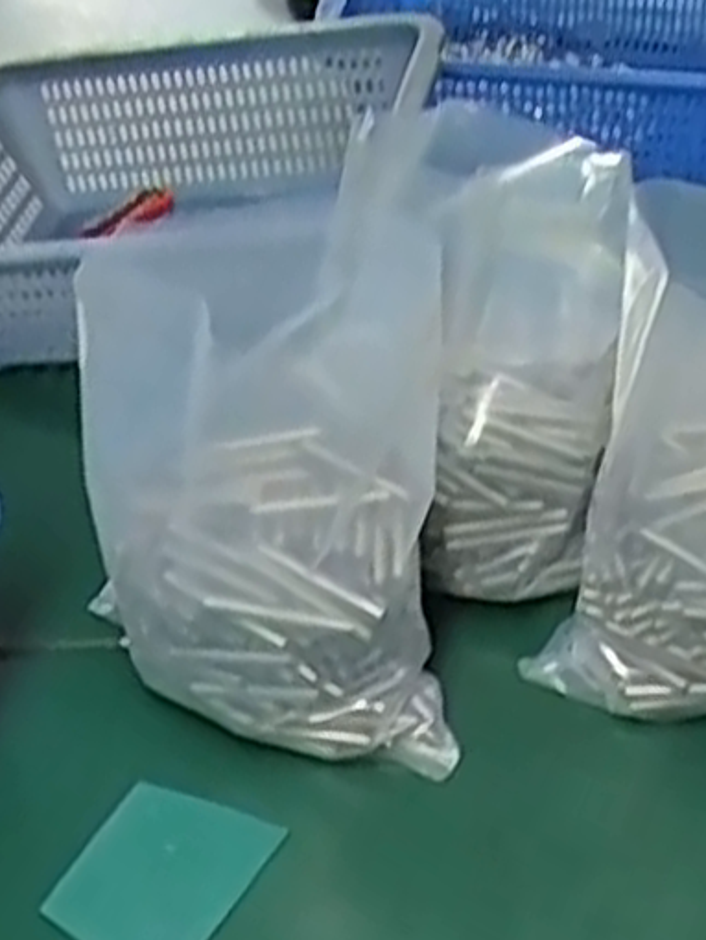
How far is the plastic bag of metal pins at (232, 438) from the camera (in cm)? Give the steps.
Opposite edges: (382, 115), (412, 770)
Real size ≈ 27.8 cm
Apparent size = √((412 − 382)² + (770 − 115)²) = 656 px
Focal length ≈ 1340 px
Distance from the camera = focal length × real size / apparent size = 1340 × 27.8 / 656 = 56.8 cm
